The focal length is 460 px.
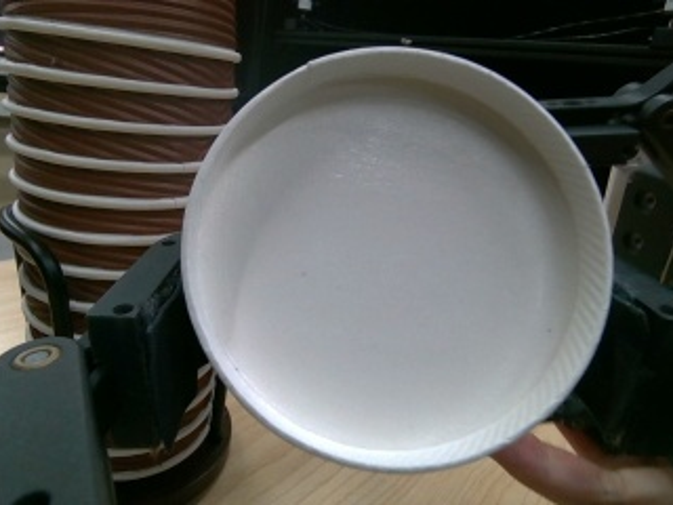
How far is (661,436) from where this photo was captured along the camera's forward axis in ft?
0.247

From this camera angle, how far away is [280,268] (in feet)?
0.261

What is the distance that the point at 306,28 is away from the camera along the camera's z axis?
1462 mm

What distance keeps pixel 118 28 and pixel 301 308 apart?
0.123 metres

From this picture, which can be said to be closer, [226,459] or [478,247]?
[478,247]

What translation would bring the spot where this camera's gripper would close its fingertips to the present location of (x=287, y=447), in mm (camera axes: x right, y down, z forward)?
(-35, 107, 152)

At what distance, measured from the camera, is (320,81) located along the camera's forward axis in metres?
0.076

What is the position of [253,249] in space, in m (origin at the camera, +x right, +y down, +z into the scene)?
(-0.014, -0.001, 0.079)

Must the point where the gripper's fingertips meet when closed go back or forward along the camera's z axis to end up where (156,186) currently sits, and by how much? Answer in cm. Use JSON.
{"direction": "forward", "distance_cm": 5.2}

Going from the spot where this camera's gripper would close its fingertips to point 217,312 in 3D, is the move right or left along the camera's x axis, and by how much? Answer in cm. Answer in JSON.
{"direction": "left", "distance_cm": 2.6}

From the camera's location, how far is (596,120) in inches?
4.91

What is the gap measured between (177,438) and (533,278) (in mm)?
192

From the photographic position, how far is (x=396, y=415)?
2.94 inches

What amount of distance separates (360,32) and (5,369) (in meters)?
1.421

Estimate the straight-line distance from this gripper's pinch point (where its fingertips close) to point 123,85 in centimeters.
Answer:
10.5

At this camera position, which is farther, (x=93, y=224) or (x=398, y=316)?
(x=93, y=224)

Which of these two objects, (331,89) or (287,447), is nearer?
(331,89)

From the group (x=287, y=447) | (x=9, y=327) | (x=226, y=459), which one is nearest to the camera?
(x=226, y=459)

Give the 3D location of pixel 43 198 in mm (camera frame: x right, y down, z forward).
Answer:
(-105, -19, 159)

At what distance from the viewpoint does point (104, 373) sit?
0.069 m

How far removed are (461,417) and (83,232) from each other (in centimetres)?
14.6

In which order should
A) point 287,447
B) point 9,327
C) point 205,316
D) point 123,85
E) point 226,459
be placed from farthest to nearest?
point 9,327
point 287,447
point 226,459
point 123,85
point 205,316

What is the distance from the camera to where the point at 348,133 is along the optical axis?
8.0 centimetres

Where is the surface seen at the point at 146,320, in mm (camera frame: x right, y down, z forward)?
(-29, 11, 69)

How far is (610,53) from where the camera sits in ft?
3.111

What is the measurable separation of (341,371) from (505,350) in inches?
1.09

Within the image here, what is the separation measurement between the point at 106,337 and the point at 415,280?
5.1 cm
